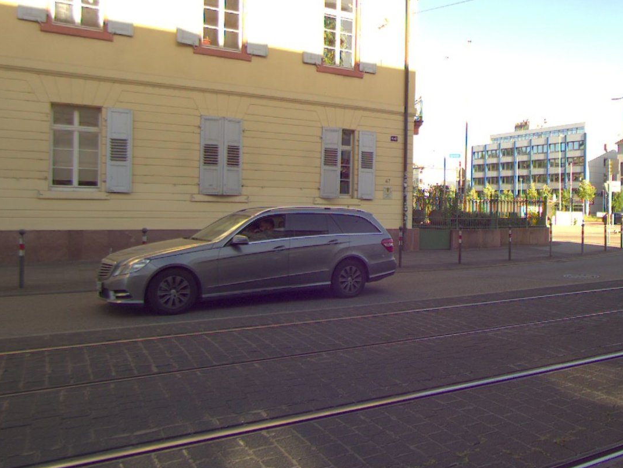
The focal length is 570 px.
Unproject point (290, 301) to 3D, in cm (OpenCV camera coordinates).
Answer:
(-29, 101, 921)

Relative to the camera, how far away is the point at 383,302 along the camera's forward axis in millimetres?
8227

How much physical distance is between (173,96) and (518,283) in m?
10.0

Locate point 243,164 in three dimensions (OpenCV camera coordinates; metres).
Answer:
(-1.85, -1.87, 16.35)

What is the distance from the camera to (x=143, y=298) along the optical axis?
32.2 ft

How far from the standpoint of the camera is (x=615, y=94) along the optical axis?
3548cm

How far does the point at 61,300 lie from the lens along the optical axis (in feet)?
31.8

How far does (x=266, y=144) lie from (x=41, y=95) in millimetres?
5475

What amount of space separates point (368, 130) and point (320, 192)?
2459mm

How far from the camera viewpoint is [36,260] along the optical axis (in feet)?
47.5

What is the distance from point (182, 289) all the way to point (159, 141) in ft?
25.9

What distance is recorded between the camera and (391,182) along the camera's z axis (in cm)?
1817

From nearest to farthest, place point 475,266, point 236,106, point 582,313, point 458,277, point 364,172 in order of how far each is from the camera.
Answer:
point 582,313
point 458,277
point 475,266
point 236,106
point 364,172

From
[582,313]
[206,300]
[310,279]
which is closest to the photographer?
[582,313]

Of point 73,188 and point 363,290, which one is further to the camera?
point 73,188

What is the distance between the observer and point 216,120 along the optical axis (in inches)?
623

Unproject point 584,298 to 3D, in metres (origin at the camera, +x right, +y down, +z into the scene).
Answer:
(4.19, 0.97, 8.35)

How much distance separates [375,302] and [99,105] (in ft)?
32.3

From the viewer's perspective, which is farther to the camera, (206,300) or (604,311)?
(206,300)

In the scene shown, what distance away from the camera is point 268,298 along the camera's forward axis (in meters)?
9.44

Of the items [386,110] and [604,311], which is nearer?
[604,311]

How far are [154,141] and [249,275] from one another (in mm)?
7754

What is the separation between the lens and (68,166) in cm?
1500
